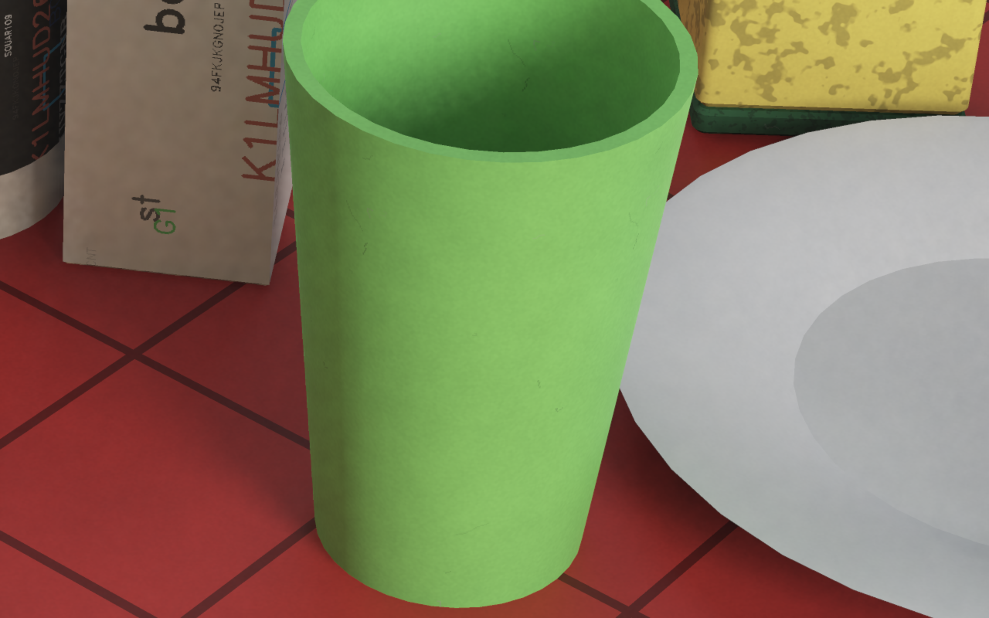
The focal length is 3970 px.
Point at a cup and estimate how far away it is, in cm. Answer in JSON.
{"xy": [472, 271], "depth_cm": 64.5}
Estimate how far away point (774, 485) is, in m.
0.713
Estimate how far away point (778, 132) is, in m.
0.828
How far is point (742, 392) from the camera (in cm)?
73.8
